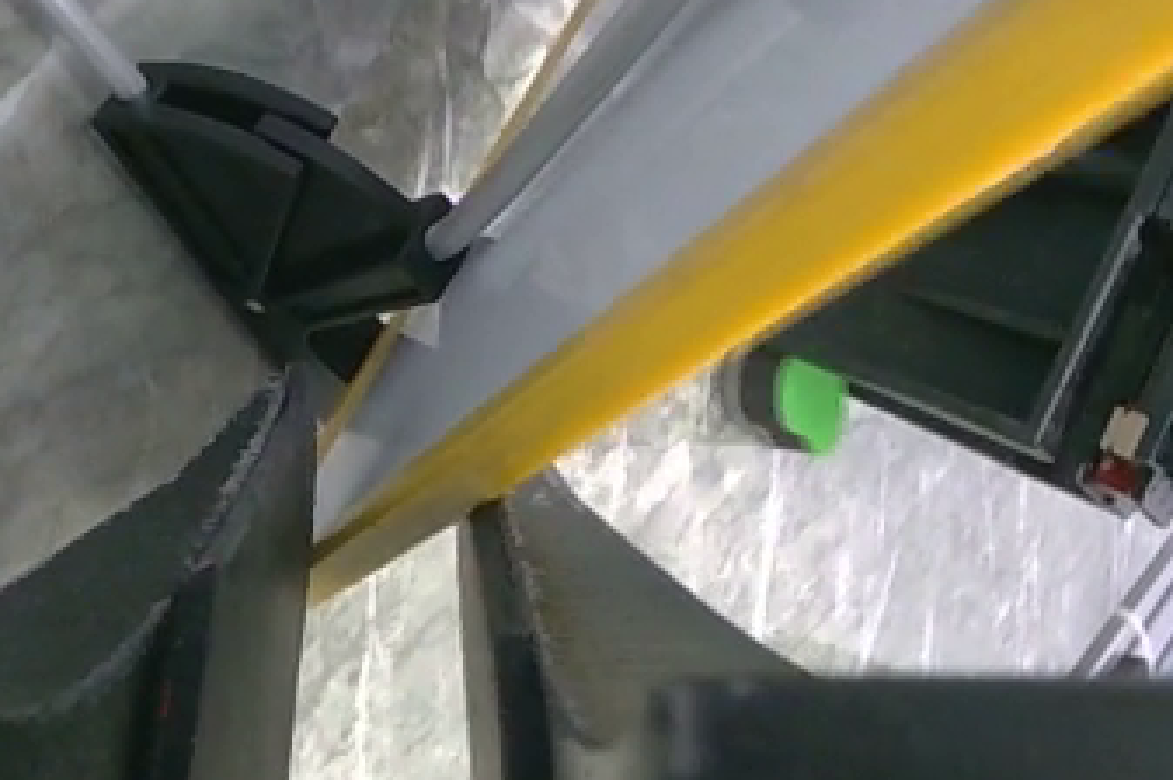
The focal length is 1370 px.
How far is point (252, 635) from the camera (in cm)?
10.8
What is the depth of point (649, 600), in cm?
8.8
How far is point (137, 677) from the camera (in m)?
0.07
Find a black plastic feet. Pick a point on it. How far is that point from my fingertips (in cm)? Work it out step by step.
Where the fingertips would meet: at (386, 411), depth: about 14.9 cm
Black plastic feet: at (301, 238), depth: about 20.2 cm
Ahead = object depth - fingertip depth = 20.2 - 14.9 = 5.3 cm
Right of the fingertips: about -1.5 cm
Down from the fingertips: about -1.9 cm
Total distance = sqrt(ahead^2 + right^2 + down^2) = sqrt(5.3^2 + (-1.5)^2 + (-1.9)^2) = 5.8 cm
